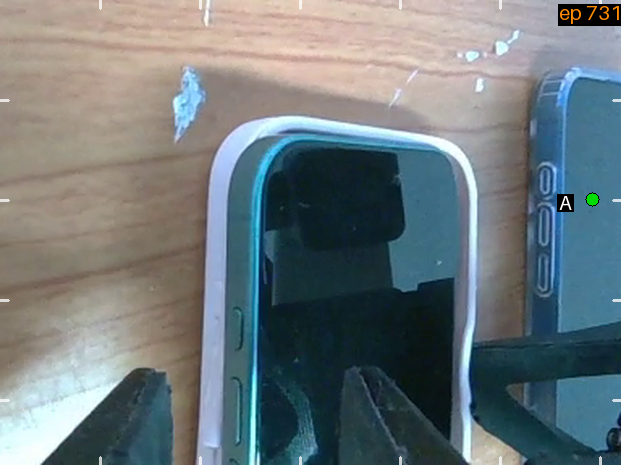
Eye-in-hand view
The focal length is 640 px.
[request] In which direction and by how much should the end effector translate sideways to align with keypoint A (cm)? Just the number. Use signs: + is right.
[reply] +11.0
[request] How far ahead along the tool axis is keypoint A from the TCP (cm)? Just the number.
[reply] 11.3
